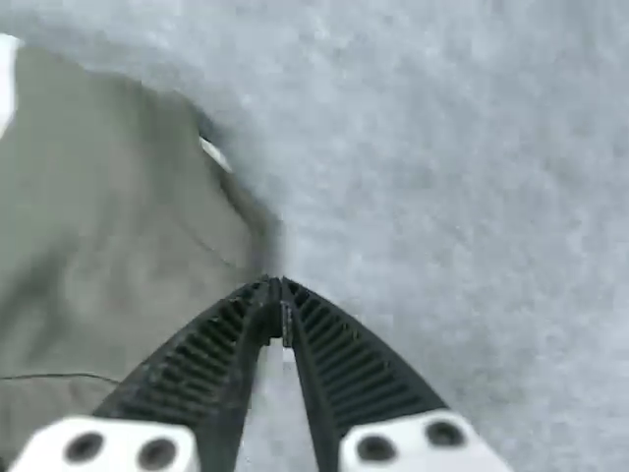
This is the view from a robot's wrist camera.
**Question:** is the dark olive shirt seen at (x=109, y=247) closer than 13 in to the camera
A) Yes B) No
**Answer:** A

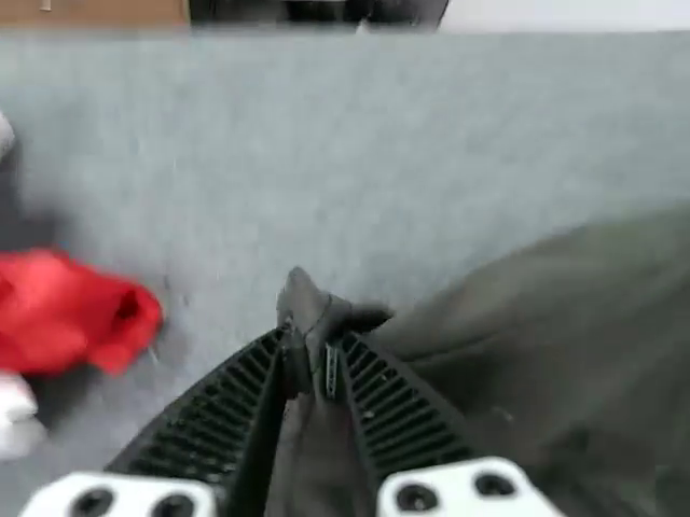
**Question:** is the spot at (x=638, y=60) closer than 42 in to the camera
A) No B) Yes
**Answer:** B

